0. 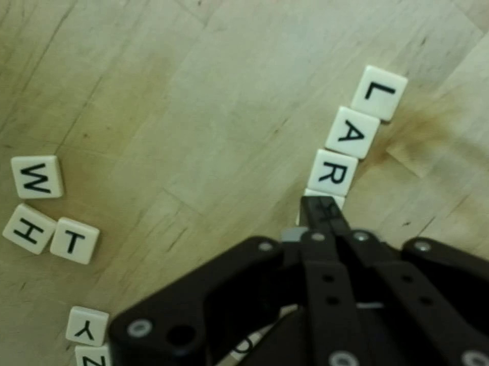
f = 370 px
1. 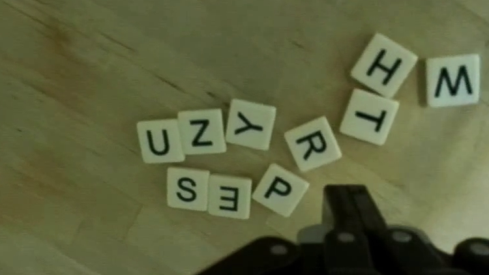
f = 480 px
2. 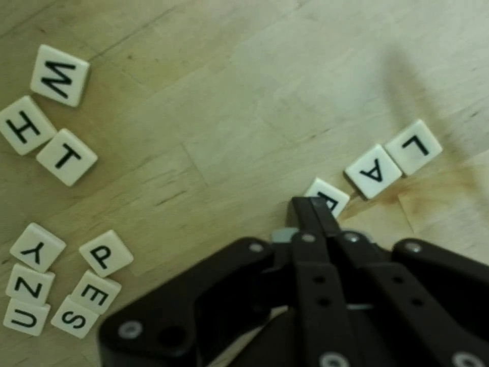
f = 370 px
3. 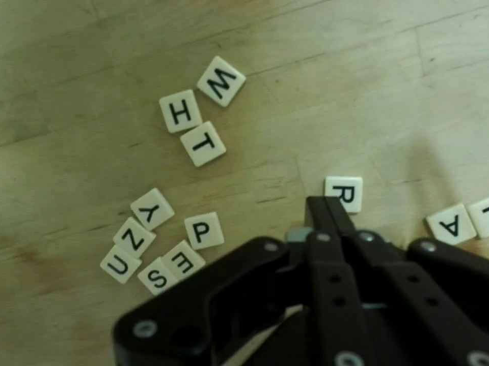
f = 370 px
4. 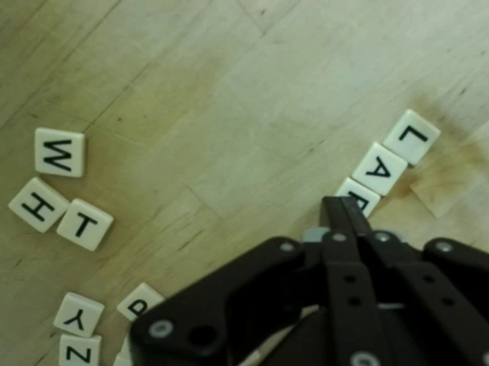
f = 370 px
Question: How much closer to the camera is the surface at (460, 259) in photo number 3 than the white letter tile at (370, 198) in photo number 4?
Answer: 0.057 meters

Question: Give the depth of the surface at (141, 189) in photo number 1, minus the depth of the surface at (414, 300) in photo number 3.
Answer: 0.132 meters

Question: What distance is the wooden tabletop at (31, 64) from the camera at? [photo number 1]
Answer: 0.211 meters

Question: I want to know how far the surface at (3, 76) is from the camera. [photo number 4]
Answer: 0.157 meters

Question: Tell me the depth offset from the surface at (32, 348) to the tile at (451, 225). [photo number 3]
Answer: -0.060 meters

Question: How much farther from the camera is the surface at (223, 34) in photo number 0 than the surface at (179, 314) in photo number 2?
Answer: 0.061 meters

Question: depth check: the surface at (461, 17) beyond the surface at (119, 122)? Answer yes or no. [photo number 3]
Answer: no

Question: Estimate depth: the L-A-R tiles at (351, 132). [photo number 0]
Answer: 0.161 meters

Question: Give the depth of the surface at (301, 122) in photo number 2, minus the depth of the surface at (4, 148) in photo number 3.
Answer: -0.058 meters

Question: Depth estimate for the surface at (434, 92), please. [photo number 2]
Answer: 0.160 meters

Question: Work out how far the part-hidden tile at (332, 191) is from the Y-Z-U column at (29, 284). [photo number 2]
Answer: 0.150 meters

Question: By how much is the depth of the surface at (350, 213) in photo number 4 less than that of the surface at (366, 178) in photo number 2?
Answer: 0.023 meters

